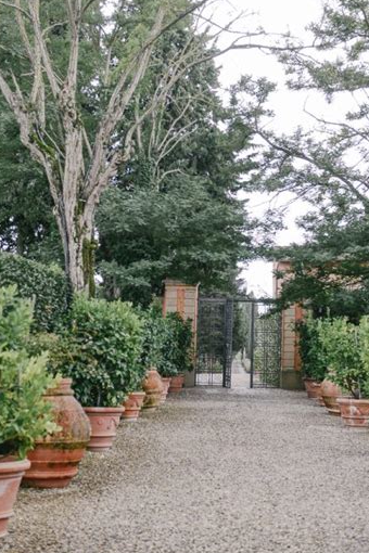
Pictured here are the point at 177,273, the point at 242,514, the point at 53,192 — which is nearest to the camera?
the point at 242,514

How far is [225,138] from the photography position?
19301mm

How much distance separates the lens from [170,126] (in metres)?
24.2

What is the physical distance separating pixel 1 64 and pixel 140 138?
4532 millimetres

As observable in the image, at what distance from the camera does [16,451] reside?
537 cm

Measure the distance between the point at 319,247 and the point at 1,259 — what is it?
31.0ft

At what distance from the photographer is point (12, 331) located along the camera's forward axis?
204 inches

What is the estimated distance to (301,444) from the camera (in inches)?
402

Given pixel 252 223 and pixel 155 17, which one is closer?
pixel 155 17

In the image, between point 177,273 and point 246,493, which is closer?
point 246,493

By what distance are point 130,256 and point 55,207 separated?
7.57 meters

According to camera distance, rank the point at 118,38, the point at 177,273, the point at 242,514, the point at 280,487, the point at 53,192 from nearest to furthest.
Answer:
the point at 242,514, the point at 280,487, the point at 53,192, the point at 118,38, the point at 177,273

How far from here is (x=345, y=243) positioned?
1669 cm

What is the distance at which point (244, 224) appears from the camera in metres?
18.8

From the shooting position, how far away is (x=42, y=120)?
41.5 ft

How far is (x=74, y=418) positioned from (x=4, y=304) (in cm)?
134

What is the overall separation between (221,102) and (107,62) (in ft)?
28.7

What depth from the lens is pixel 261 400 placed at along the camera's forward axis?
18036 mm

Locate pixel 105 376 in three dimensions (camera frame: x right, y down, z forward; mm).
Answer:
(-808, 1031, 8937)

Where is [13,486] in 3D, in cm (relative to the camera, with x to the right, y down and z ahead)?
(-96, 118, 490)

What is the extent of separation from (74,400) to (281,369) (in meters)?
16.1

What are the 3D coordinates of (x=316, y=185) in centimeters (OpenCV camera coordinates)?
(277, -191, 1811)

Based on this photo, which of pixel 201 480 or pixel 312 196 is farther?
pixel 312 196
